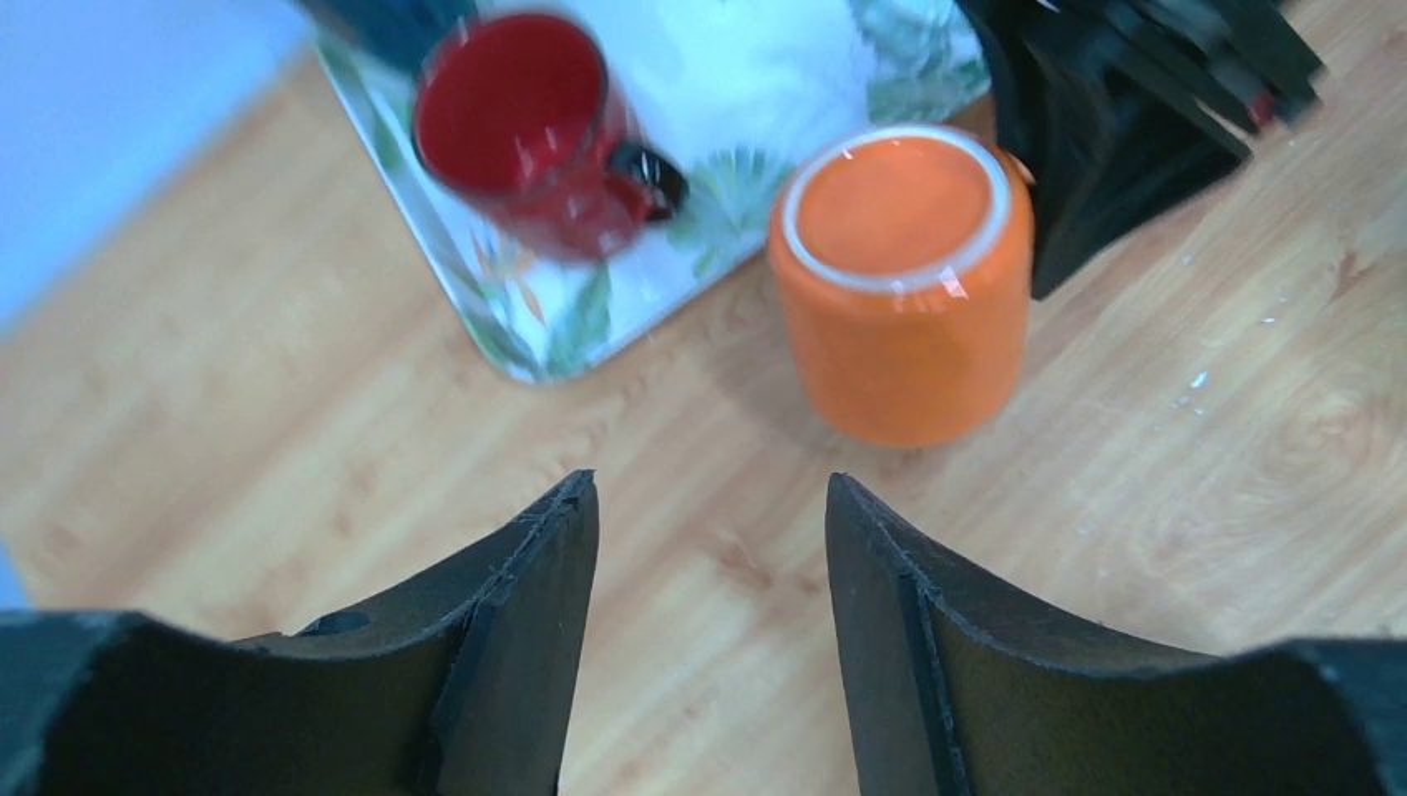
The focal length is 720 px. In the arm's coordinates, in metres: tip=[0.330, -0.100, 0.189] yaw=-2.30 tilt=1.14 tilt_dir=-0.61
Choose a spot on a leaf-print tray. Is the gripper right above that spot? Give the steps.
Leaf-print tray: pixel (759, 75)
Spot straight below the gripper: (805, 538)
Gap right in the picture ~ -0.018 m
Gap up in the picture ~ 0.232 m
Picture right, in the arm's axes = (cos(yaw), sin(yaw)) = (cos(-2.30), sin(-2.30)) = (-0.666, -0.746)
Picture up, in the arm's axes = (-sin(yaw), cos(yaw)) = (0.746, -0.666)
Move = gap right * picture right + gap up * picture up = -0.018 * (-0.666, -0.746) + 0.232 * (0.746, -0.666) = (0.185, -0.141) m
New position = tip + move = (0.330, -0.100) + (0.185, -0.141) = (0.515, -0.241) m
Distance to move = sqrt(0.185**2 + (-0.141)**2) = 0.233 m
Lined up (within 0.02 m)? 0.233 >= 0.02, so no
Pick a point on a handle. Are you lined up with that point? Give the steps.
Handle: pixel (632, 158)
Spot straight below the gripper: (805, 538)
Gap right in the picture ~ -0.056 m
Gap up in the picture ~ 0.143 m
Picture right, in the arm's axes = (cos(yaw), sin(yaw)) = (cos(-2.30), sin(-2.30)) = (-0.666, -0.746)
Picture up, in the arm's axes = (-sin(yaw), cos(yaw)) = (0.746, -0.666)
Move = gap right * picture right + gap up * picture up = -0.056 * (-0.666, -0.746) + 0.143 * (0.746, -0.666) = (0.144, -0.053) m
New position = tip + move = (0.330, -0.100) + (0.144, -0.053) = (0.474, -0.153) m
Distance to move = sqrt(0.144**2 + (-0.053)**2) = 0.153 m
Lined up (within 0.02 m)? 0.153 >= 0.02, so no
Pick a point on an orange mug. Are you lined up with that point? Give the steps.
Orange mug: pixel (901, 236)
Spot straight below the gripper: (805, 538)
Gap right in the picture ~ 0.043 m
Gap up in the picture ~ 0.083 m
Picture right, in the arm's axes = (cos(yaw), sin(yaw)) = (cos(-2.30), sin(-2.30)) = (-0.666, -0.746)
Picture up, in the arm's axes = (-sin(yaw), cos(yaw)) = (0.746, -0.666)
Move = gap right * picture right + gap up * picture up = 0.043 * (-0.666, -0.746) + 0.083 * (0.746, -0.666) = (0.033, -0.087) m
New position = tip + move = (0.330, -0.100) + (0.033, -0.087) = (0.363, -0.187) m
Distance to move = sqrt(0.033**2 + (-0.087)**2) = 0.093 m
Lined up (within 0.02 m)? 0.093 >= 0.02, so no
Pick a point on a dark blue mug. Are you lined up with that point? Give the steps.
Dark blue mug: pixel (407, 33)
Spot straight below the gripper: (805, 538)
Gap right in the picture ~ -0.194 m
Gap up in the picture ~ 0.252 m
Picture right, in the arm's axes = (cos(yaw), sin(yaw)) = (cos(-2.30), sin(-2.30)) = (-0.666, -0.746)
Picture up, in the arm's axes = (-sin(yaw), cos(yaw)) = (0.746, -0.666)
Move = gap right * picture right + gap up * picture up = -0.194 * (-0.666, -0.746) + 0.252 * (0.746, -0.666) = (0.317, -0.023) m
New position = tip + move = (0.330, -0.100) + (0.317, -0.023) = (0.647, -0.123) m
Distance to move = sqrt(0.317**2 + (-0.023)**2) = 0.318 m
Lined up (within 0.02 m)? 0.318 >= 0.02, so no
